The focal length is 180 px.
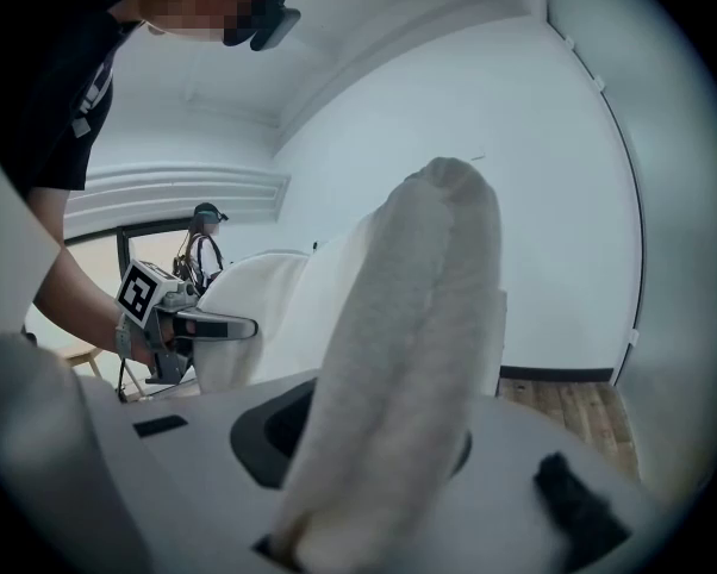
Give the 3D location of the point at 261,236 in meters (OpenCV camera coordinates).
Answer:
(-1.388, -0.721, 2.315)

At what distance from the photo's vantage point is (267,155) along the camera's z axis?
2.071 metres

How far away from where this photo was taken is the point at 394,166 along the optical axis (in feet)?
3.832

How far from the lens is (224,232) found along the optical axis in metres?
1.960

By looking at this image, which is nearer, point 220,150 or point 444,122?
point 444,122

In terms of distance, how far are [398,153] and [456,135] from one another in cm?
43.1

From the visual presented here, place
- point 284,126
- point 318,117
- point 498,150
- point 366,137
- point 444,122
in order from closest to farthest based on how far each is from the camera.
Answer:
point 498,150 → point 444,122 → point 366,137 → point 318,117 → point 284,126

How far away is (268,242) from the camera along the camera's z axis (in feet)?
7.850

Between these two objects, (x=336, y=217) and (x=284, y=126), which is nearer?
(x=336, y=217)

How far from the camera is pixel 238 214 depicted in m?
2.043

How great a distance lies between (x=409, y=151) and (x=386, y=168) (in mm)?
213

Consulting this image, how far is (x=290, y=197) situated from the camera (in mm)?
2084

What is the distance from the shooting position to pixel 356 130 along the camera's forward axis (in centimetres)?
126.8

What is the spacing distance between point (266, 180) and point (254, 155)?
1.881 ft

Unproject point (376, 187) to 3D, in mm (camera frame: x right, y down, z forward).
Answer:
(152, -790, 1311)

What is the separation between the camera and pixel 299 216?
2.036m

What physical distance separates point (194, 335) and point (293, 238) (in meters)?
2.241

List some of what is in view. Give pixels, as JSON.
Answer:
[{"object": "cushion", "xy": [410, 369]}]
